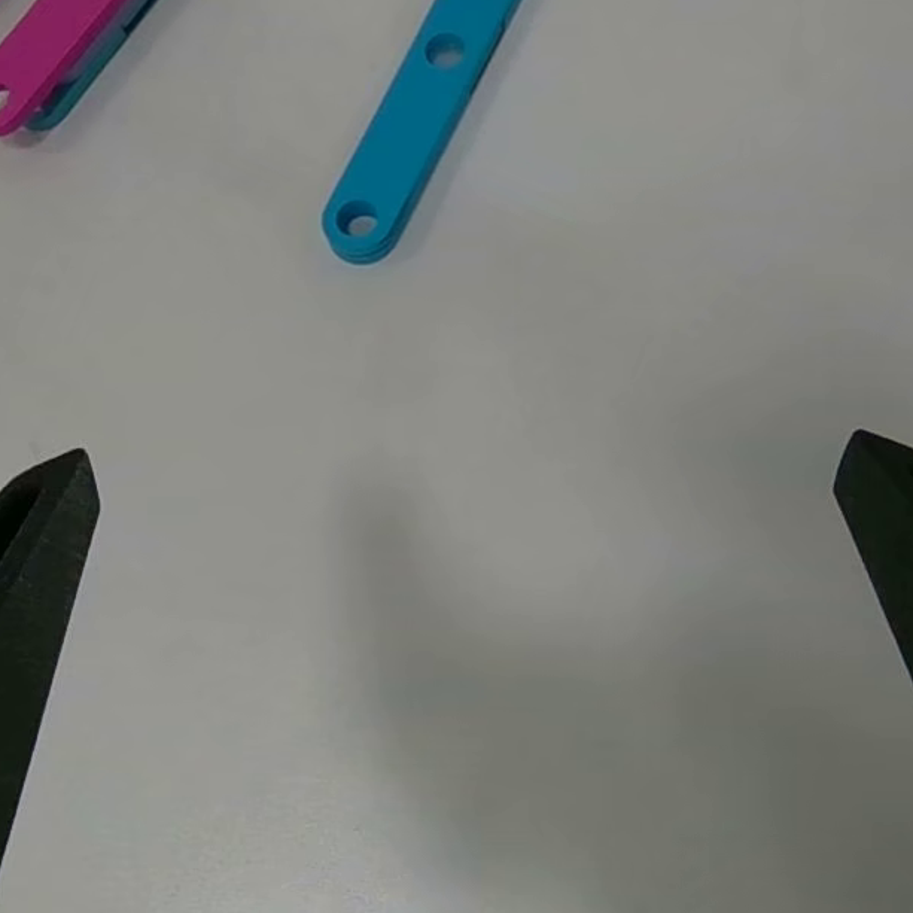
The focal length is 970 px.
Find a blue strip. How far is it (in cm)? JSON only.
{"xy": [416, 121], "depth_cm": 23.4}
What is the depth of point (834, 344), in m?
0.21
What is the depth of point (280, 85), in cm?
25.2
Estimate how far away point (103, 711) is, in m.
0.21
